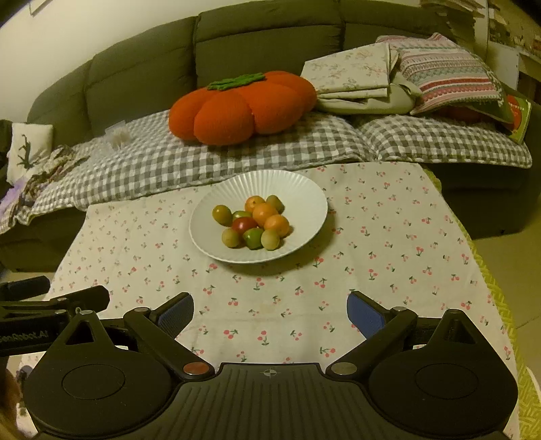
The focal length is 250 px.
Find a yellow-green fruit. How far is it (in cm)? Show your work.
Location: (269, 239)
Endpoints: (270, 229), (270, 250)
Apparent span = 250 - 229 = 21 px
True span: about 2.7 cm
Depth = focal length * true span / apparent span = 250 * 2.7 / 21 = 32.1 cm
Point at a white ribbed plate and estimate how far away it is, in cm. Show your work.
Location: (303, 199)
Endpoints: (190, 234), (325, 199)
Apparent span = sqrt((325 - 190)^2 + (234 - 199)^2) = 139 px
True span: about 21.0 cm
Depth = focal length * true span / apparent span = 250 * 21.0 / 139 = 37.8 cm
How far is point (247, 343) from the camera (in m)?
0.27
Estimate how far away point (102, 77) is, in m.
0.81
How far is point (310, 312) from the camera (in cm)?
28.9
